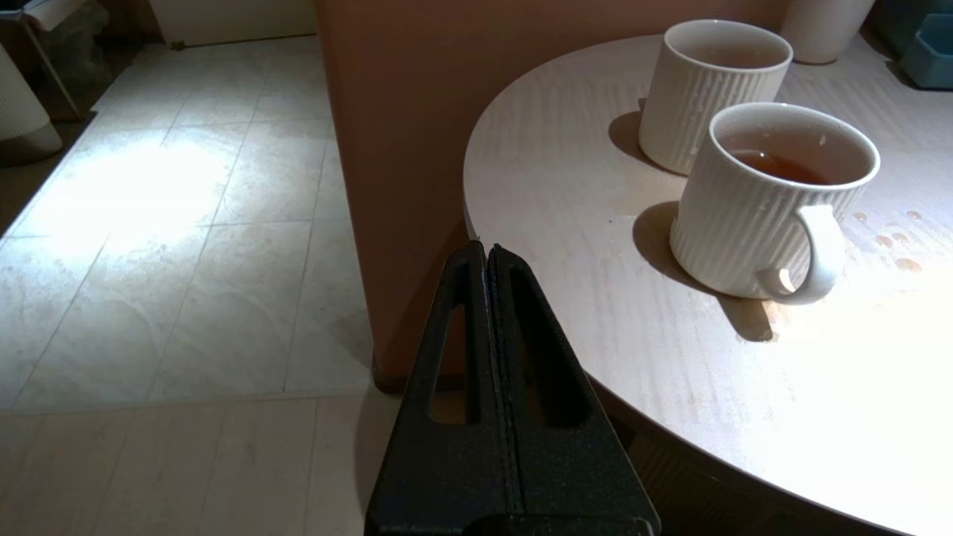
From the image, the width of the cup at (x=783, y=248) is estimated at 3.4 inches.
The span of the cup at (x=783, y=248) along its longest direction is 5.0 inches.
